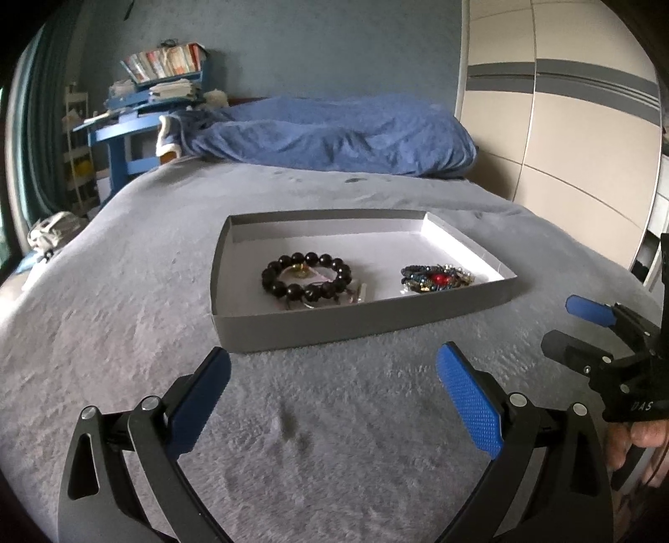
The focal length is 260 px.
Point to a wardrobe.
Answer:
(564,138)

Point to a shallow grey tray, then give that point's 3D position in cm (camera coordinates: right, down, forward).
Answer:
(334,324), at (0.0, 3.3, 17.3)

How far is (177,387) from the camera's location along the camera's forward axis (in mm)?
72

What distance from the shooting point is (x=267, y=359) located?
0.548 feet

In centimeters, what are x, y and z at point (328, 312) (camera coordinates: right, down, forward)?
(-0.4, 2.3, 16.4)

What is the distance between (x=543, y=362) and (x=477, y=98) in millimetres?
2101

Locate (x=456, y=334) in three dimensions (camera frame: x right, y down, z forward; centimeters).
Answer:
(10.5, 5.0, 20.1)

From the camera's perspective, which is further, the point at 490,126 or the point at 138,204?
the point at 490,126

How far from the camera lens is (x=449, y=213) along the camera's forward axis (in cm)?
52.8

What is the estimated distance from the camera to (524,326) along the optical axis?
0.212m

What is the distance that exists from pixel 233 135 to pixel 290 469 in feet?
3.532

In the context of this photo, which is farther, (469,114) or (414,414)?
(469,114)

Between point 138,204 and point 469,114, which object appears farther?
point 469,114

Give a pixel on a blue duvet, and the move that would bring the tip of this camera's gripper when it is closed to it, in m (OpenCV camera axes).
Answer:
[334,134], offset (-0.001, -0.610, 0.804)

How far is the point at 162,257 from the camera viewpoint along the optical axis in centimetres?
26.6

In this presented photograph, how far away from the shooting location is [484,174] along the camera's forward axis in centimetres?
152.1

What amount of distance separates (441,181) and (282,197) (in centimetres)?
70.6

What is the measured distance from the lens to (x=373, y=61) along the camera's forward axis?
1.370 m

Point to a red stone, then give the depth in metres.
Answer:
[437,279], 0.248 metres

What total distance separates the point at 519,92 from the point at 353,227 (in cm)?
171.8

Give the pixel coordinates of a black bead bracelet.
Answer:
(307, 277)

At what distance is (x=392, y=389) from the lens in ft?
0.502
